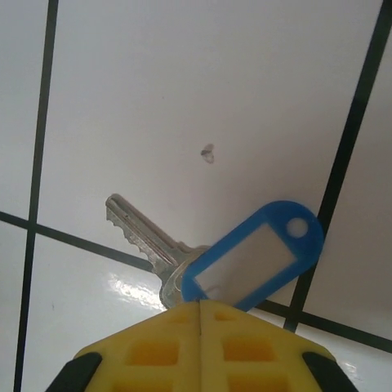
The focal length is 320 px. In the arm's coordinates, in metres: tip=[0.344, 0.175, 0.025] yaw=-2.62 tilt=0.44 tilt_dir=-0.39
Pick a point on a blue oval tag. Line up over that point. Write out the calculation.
Blue oval tag: at (255, 261)
Spot straight below the gripper: (211, 299)
Gap right in the image ≈ 0.015 m
Gap up in the image ≈ 0.013 m
Image right, in the arm's axes = (cos(yaw), sin(yaw)) = (cos(-2.62), sin(-2.62)) = (-0.867, -0.498)
Image up, in the arm's axes = (-sin(yaw), cos(yaw)) = (0.498, -0.867)
Move = gap right × image right + gap up × image up = 0.015 × (-0.867, -0.498) + 0.013 × (0.498, -0.867) = (-0.007, -0.019) m
New position = tip + move = (0.344, 0.175) + (-0.007, -0.019) = (0.337, 0.156) m
Distance to move = √((-0.007)² + (-0.019)²) = 0.02025 m
Lined up already (within 0.02 m)? 0.02025 ≥ 0.02, so no
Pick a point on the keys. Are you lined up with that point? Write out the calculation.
Keys: at (146, 238)
Spot straight below the gripper: (211, 299)
Gap right in the image ≈ -0.022 m
Gap up in the image ≈ 0.020 m
Image right, in the arm's axes = (cos(yaw), sin(yaw)) = (cos(-2.62), sin(-2.62)) = (-0.867, -0.498)
Image up, in the arm's axes = (-sin(yaw), cos(yaw)) = (0.498, -0.867)
Move = gap right × image right + gap up × image up = -0.022 × (-0.867, -0.498) + 0.020 × (0.498, -0.867) = (0.029, -0.006) m
New position = tip + move = (0.344, 0.175) + (0.029, -0.006) = (0.373, 0.169) m
Distance to move = √(0.029² + (-0.006)²) = 0.030 m
Lined up (within 0.02 m)? 0.030 ≥ 0.02, so no
